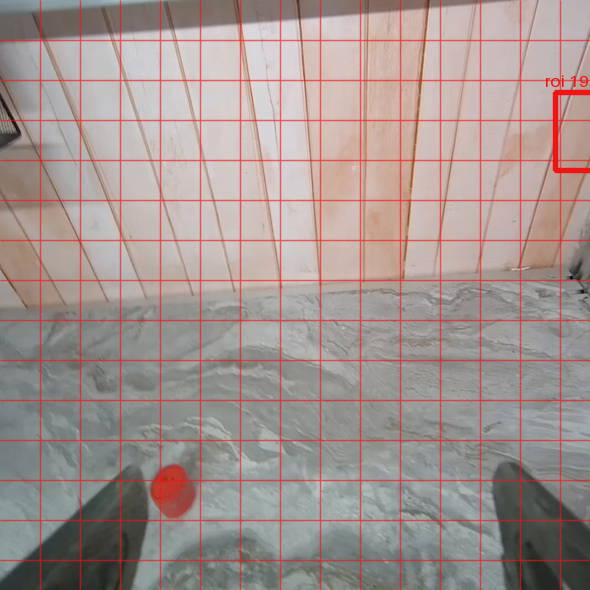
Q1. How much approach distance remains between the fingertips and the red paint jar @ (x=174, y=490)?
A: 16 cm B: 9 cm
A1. A

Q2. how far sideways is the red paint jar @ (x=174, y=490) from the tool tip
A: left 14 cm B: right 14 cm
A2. A

